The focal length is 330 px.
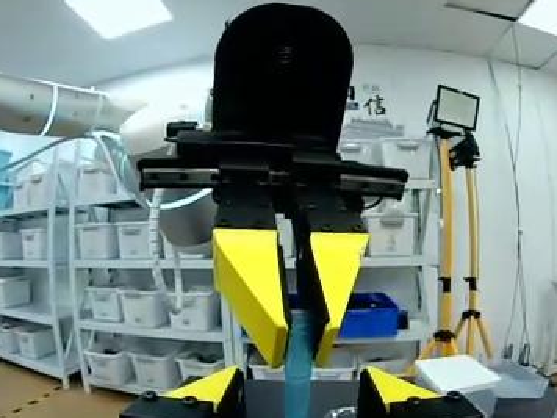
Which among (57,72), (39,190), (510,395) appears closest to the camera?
(510,395)

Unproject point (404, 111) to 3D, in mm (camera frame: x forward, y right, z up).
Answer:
(2290, 926, 754)

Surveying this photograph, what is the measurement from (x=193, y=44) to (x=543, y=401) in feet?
9.50

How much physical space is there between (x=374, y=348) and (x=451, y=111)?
146.9 cm

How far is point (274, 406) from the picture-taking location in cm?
46.9

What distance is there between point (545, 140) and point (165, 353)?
340.0cm

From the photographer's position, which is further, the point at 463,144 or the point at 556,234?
the point at 556,234

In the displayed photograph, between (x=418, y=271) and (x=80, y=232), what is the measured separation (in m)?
2.35

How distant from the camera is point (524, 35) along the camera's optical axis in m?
1.79

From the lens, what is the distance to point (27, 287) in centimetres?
236.9

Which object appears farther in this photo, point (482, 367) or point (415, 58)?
point (415, 58)

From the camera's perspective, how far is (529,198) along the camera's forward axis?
2.04 m

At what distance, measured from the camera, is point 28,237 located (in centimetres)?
200.3

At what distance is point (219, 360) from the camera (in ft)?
5.96

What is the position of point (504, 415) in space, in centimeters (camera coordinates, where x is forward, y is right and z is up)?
(32.6, 33.0, -29.3)

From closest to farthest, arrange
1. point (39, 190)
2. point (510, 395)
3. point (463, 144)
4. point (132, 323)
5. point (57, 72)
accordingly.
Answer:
point (510, 395)
point (463, 144)
point (132, 323)
point (39, 190)
point (57, 72)

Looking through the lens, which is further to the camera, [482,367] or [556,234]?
[556,234]

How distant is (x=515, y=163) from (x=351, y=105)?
138.3cm

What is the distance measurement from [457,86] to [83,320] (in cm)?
332.9

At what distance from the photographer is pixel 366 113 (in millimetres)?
2330

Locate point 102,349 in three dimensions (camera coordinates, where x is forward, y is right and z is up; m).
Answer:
(1.996, -1.307, -0.969)

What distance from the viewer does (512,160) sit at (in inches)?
82.46

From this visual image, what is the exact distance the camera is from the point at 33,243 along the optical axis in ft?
6.53
